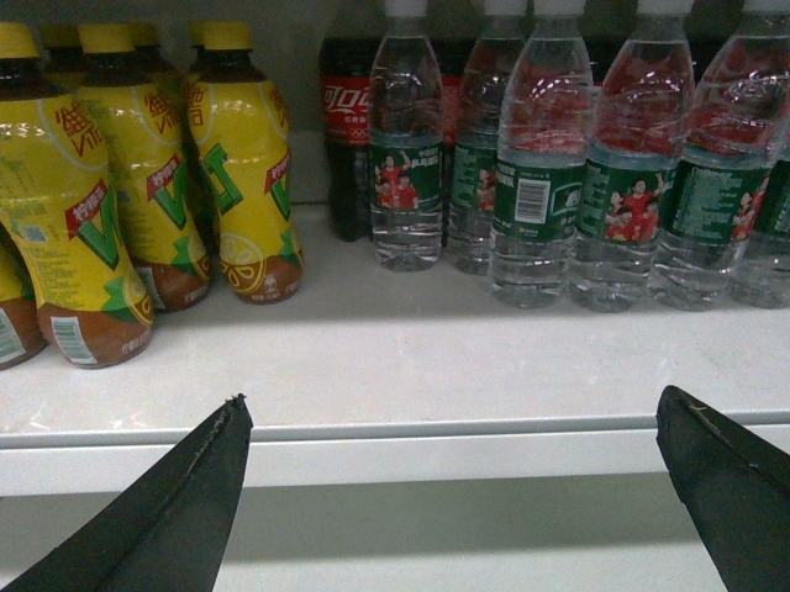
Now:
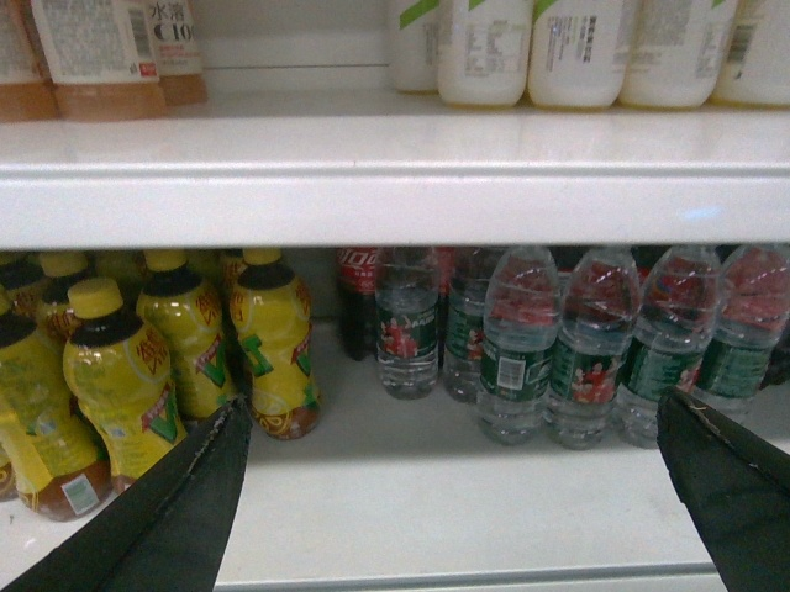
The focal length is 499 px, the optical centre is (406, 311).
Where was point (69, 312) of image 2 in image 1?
out of view
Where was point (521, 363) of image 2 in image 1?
[545, 184]
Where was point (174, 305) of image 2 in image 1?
[117, 99]
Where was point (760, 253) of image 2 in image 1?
out of view
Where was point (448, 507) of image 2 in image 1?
[456, 362]
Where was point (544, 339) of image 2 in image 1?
[573, 153]
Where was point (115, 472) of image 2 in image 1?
[39, 303]
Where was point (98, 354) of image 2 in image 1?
[0, 110]
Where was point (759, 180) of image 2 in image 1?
out of view
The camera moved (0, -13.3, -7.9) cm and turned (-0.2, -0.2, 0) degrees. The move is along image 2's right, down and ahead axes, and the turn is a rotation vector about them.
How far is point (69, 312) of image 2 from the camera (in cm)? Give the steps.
Match in image 1: out of view, so can't triangulate
Depth ≈ 35.4 cm
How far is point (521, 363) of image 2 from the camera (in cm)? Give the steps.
Match in image 1: (545, 184)
Lens distortion: small
With the camera's turn undone = (545, 184) rotated by (0.2, 0.2, 0) degrees = (547, 182)
Parallax in y = 182 - 363 = -181 px
Pixels from centre = 182 - 311 = -129 px
Depth = (focal length · move down - pixels from centre · move ahead) / parallax = (499 · (-13.3) - (-129) · (-7.9)) / (-181) = (-6636.7 - 1019.1) / (-181) = -7655.8 / (-181) = 42.3 cm
